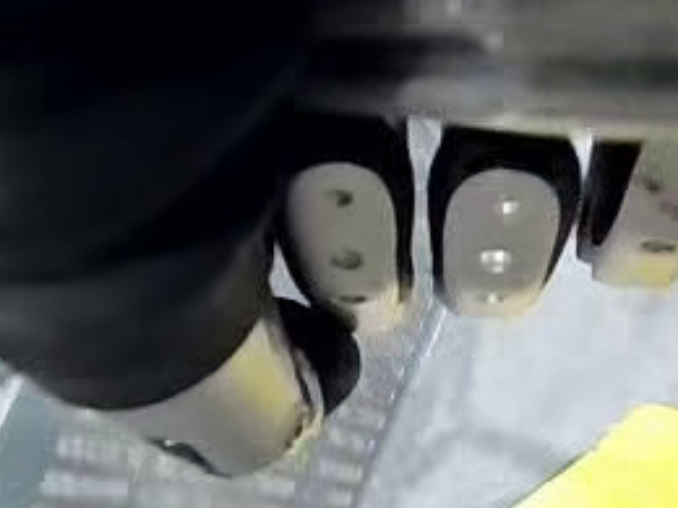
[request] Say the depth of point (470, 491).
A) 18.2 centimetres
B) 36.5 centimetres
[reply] B
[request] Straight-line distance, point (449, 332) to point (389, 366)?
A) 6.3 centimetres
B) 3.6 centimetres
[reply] B
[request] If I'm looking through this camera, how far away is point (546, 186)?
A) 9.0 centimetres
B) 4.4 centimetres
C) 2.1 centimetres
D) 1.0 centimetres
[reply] A
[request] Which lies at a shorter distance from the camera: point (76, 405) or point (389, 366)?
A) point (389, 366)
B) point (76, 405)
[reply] B
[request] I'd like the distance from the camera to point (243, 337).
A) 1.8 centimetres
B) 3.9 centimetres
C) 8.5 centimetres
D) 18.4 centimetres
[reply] C
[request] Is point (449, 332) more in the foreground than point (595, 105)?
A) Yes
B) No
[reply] B
